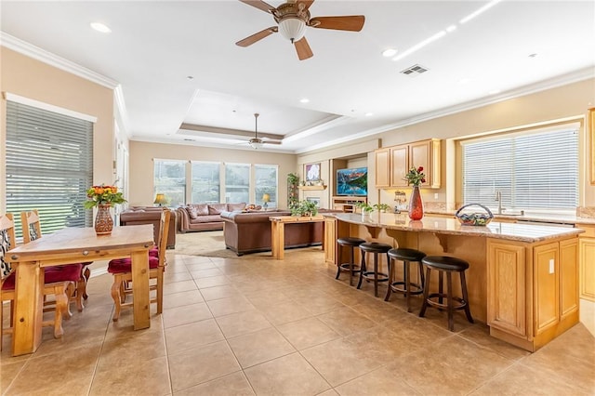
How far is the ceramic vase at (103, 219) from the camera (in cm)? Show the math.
Edges: (104, 204), (104, 235)
Physical span: about 31.5 cm
Span in pixels = 235 - 204 = 31 px
Focal length: about 280 px
Distance from the camera = focal length * physical span / span in pixels = 280 * 31.5 / 31 = 284.5 cm
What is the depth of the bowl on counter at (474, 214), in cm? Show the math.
Edges: (455, 215), (493, 215)
Physical span: about 38.0 cm
Span in pixels = 493 - 455 = 38 px
Distance from the camera = focal length * physical span / span in pixels = 280 * 38.0 / 38 = 280.0 cm
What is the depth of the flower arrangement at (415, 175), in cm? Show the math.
Edges: (405, 176), (425, 176)
Physical span: about 24.3 cm
Span in pixels = 425 - 405 = 20 px
Distance from the camera = focal length * physical span / span in pixels = 280 * 24.3 / 20 = 340.2 cm
